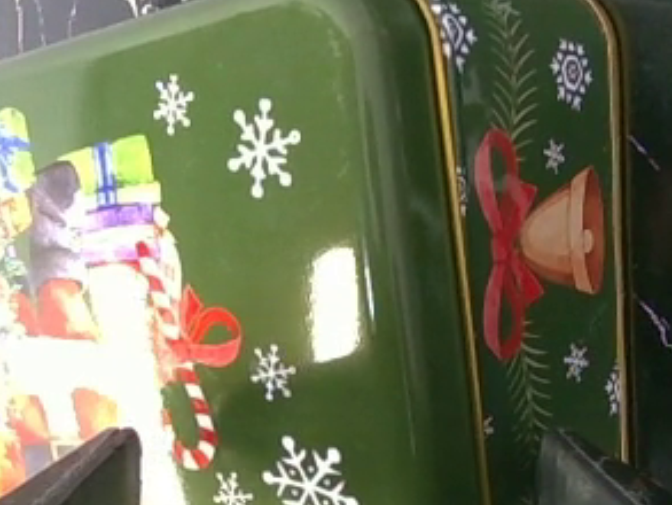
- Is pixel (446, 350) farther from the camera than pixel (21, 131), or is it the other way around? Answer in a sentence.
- Pixel (21, 131) is further.
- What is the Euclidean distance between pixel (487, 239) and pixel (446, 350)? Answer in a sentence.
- It comes to 1.8cm.
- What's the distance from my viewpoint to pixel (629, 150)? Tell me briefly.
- Maybe 16.1cm.
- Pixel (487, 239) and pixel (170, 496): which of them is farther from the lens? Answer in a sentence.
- That's pixel (170, 496).
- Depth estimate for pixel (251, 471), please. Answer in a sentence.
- That's 14.7cm.
